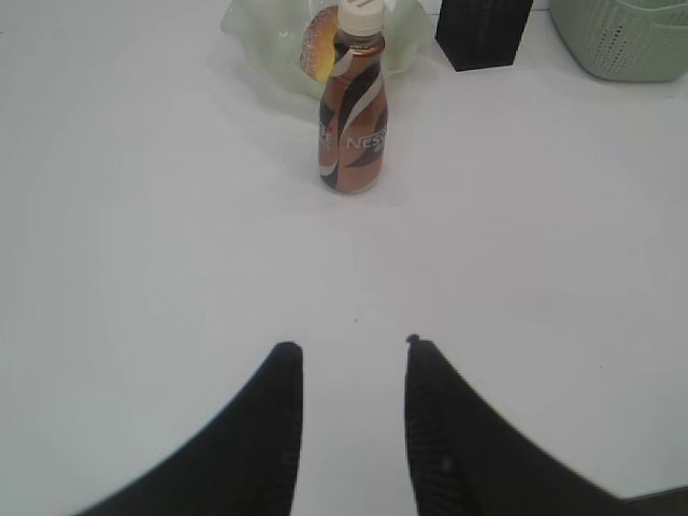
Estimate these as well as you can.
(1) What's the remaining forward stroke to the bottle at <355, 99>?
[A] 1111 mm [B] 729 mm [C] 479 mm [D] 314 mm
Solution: D
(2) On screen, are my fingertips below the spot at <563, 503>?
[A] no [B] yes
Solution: A
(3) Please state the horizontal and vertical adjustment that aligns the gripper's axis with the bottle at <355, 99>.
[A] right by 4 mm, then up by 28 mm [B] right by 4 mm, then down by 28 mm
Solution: A
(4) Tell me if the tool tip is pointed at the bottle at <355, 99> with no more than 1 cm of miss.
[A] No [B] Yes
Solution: A
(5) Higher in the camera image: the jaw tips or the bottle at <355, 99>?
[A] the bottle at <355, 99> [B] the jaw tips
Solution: A
